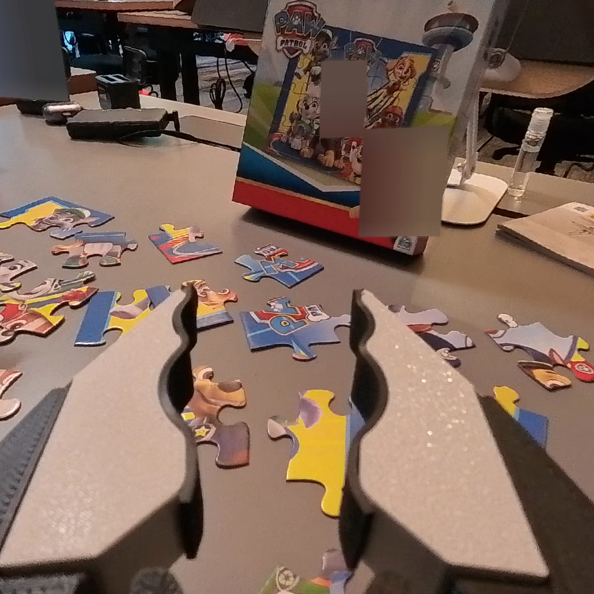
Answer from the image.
### From the surface at [330, 552], how far is the surface at [99, 534] (centimetres)? No need to be exact. Leave out the unit.
14

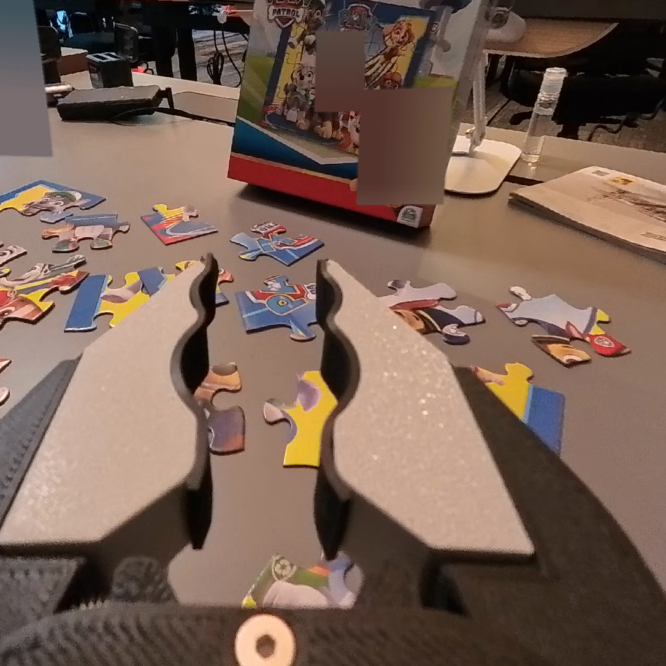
### From the surface at [584, 528], how far is the surface at [555, 433] (centimetres)? No need to be exact. Leave out the unit.
19

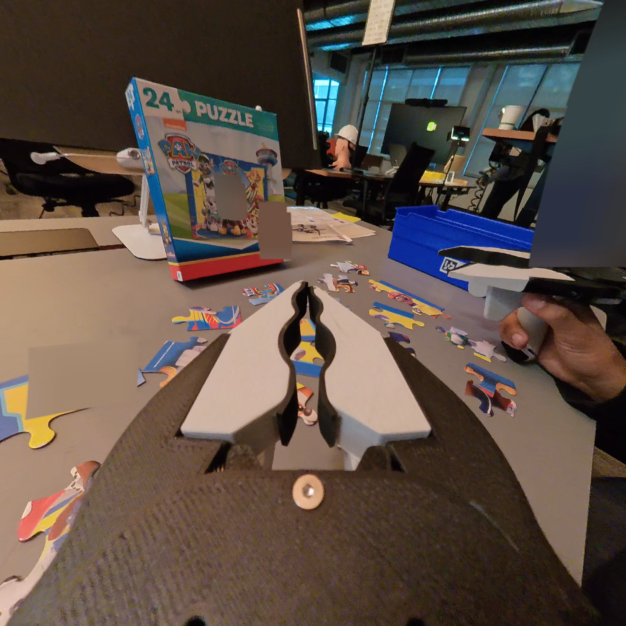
### From the surface at [276, 278], how far is the surface at [301, 241] (centimetres)? No need to be exact. Leave out the unit.
19

